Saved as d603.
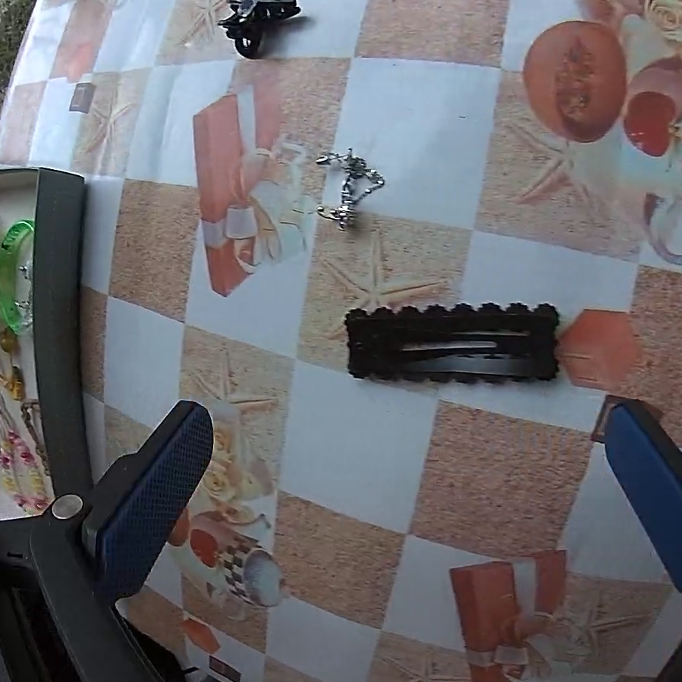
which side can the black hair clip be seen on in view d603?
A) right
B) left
A
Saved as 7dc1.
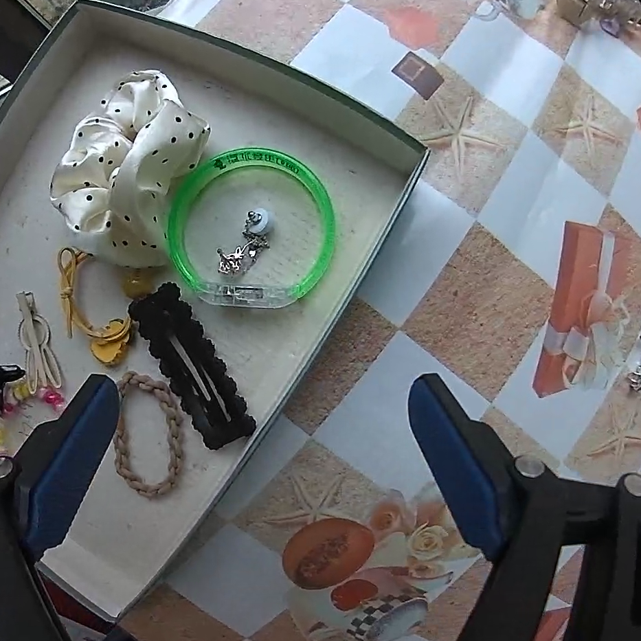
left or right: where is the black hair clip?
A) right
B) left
B
